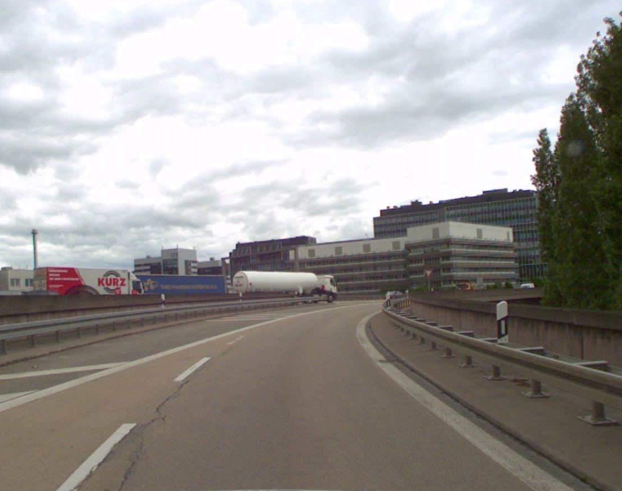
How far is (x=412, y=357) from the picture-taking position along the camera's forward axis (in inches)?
447

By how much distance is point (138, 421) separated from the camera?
6.06m

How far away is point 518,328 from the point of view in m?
10.1

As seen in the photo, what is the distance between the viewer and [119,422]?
19.4 feet

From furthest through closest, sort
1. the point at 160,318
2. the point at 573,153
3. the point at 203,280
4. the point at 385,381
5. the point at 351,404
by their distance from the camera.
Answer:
the point at 203,280, the point at 573,153, the point at 160,318, the point at 385,381, the point at 351,404

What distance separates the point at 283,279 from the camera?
181 feet

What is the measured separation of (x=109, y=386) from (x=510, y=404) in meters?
5.72

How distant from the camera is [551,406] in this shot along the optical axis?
650 cm

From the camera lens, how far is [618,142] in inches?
875

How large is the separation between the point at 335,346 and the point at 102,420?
29.3 feet

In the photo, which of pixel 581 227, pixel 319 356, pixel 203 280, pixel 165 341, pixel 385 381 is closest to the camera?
pixel 385 381

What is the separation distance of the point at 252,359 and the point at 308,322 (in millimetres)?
13671

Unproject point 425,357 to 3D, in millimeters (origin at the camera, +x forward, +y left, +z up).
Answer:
(11120, -2227, -2263)

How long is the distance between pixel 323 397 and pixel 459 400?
1800 mm

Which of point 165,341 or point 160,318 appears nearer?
point 165,341

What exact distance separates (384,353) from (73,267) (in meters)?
36.5

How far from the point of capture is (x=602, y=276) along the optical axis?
103 feet

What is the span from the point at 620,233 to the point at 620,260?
109 cm

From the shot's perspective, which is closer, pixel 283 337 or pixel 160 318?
pixel 283 337

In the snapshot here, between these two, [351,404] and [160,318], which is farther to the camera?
[160,318]

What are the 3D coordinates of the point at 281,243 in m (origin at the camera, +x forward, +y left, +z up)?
(73.42, 4.44, 0.18)

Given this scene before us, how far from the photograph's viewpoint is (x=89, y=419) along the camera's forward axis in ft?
19.5

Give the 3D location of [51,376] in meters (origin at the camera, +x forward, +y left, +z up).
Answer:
(8.95, 4.60, -2.28)
